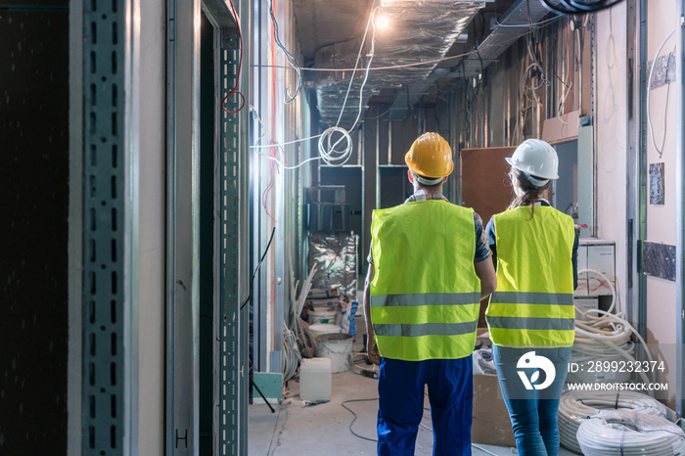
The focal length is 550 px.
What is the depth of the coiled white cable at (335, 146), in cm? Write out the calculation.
Edges: (335, 126), (335, 166)
True span: about 31.5 cm
Span in the image = 166 - 126 = 40 px
Distance from the camera = focal length * true span / span in the image = 550 * 31.5 / 40 = 433.1 cm
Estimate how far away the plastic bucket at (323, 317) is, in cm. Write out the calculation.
Edges: (309, 316), (337, 316)
True span: about 29.5 cm
Span in the image = 337 - 309 = 28 px
Distance from the camera = focal length * true span / span in the image = 550 * 29.5 / 28 = 579.5 cm
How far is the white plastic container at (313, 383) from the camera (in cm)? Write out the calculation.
Edges: (315, 357), (315, 403)
True span: about 30.8 cm
Span in the image = 403 - 357 = 46 px
Distance from the camera = focal length * true span / span in the image = 550 * 30.8 / 46 = 368.3 cm
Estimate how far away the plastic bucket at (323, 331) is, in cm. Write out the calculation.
Edges: (311, 332), (339, 326)
True span: about 25.4 cm
Span in the image = sqrt((339 - 311)^2 + (332 - 326)^2) = 29 px
Distance from the camera = focal length * true span / span in the image = 550 * 25.4 / 29 = 481.7 cm
